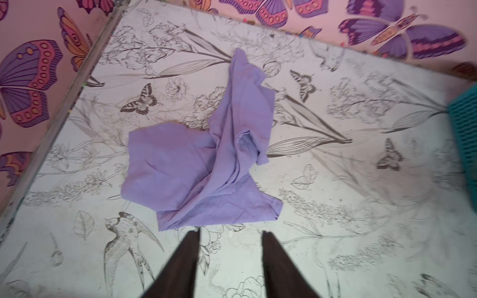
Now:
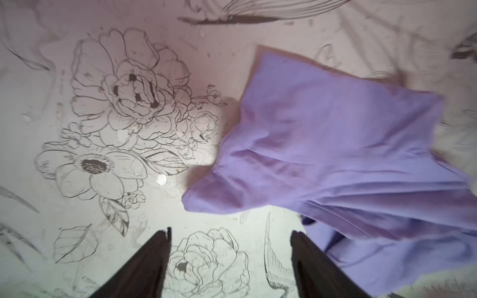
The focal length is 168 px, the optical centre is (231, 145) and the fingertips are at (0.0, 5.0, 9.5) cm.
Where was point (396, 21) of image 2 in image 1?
[339, 153]
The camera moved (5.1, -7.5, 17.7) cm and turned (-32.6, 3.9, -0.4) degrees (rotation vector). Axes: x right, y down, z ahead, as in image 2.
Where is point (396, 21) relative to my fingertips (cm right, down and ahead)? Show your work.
In image 1: (339, 153)
Lens distortion: small
With the camera's turn undone = (339, 153) rotated by (32.6, -3.9, 0.4) degrees = (338, 51)
Disparity in x = 338 - 396 = -58 px
Pixels from centre = 338 - 231 = 107 px
Depth = (focal length × move right - pixels from centre × move ahead) / disparity = (168 × 5.1 - 107 × 17.7) / (-58) = (856.8 - 1893.9) / (-58) = -1037.1 / (-58) = 17.9 cm
Right of the camera ≈ 17.7 cm
Down from the camera ≈ -12.5 cm
Offset = (right, down, depth) - fingertips = (17.7, -12.5, 17.9) - (0.0, 5.0, 9.5) = (17.7, -17.5, 8.4) cm
Between the fingers? no
